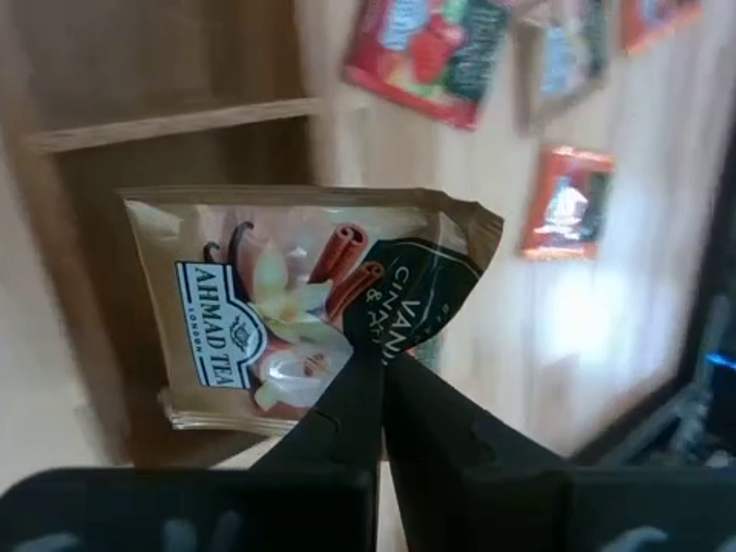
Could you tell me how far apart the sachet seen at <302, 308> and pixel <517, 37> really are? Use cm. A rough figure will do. I get 20 cm.
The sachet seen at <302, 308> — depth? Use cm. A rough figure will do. 10 cm or so.
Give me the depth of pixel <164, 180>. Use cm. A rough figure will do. I'd say 15 cm.
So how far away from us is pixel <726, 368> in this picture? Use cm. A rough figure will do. About 293 cm from the camera.
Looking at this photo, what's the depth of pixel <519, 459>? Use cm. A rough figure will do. 6 cm, roughly.
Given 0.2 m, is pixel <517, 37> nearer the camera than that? No.
